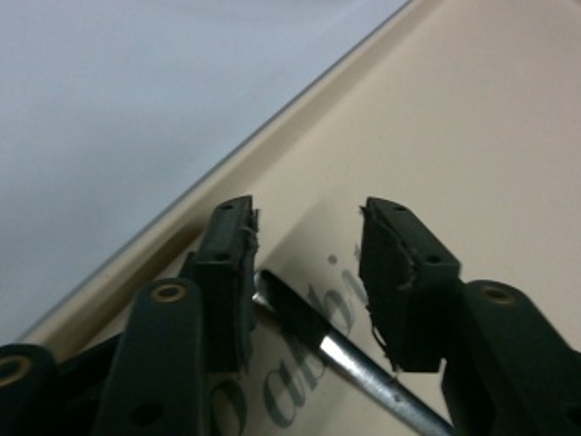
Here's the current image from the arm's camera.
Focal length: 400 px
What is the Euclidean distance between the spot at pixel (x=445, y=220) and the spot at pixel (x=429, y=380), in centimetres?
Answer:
Estimated: 5.7 centimetres.
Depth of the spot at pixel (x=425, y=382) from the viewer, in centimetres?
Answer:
11.4 centimetres from the camera.
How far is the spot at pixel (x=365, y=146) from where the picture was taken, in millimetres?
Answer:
147 millimetres, roughly.
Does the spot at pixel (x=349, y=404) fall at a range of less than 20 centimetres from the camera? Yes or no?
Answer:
yes
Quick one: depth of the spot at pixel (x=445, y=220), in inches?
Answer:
Maybe 5.7 inches.
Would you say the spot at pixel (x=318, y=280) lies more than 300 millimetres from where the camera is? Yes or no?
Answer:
no
